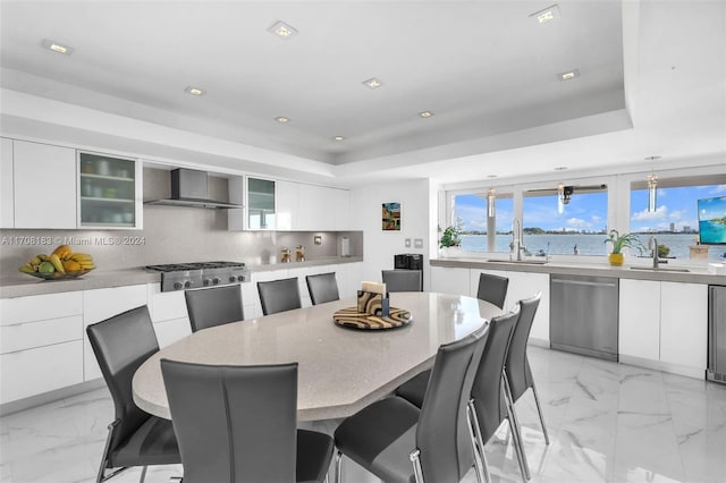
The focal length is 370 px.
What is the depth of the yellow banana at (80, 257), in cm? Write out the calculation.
Edge pixels: (68, 257), (92, 257)
True size ≈ 20.6 cm
Size in the image = 92 - 68 = 24 px
Distance from the camera = focal length · true size / size in the image = 370 · 20.6 / 24 = 317.6 cm
